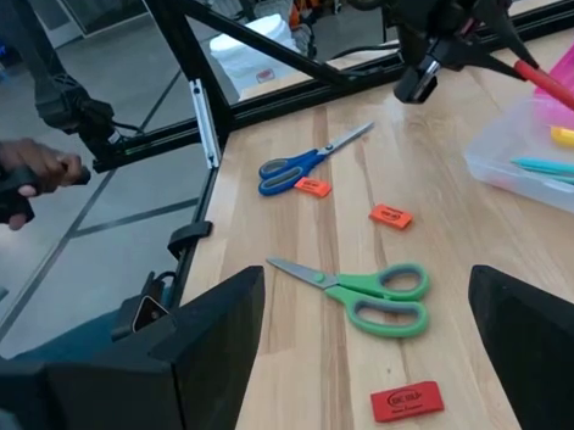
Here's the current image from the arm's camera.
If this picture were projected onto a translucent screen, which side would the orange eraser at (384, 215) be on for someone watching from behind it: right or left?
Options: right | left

left

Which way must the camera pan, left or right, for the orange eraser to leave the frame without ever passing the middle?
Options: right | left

left

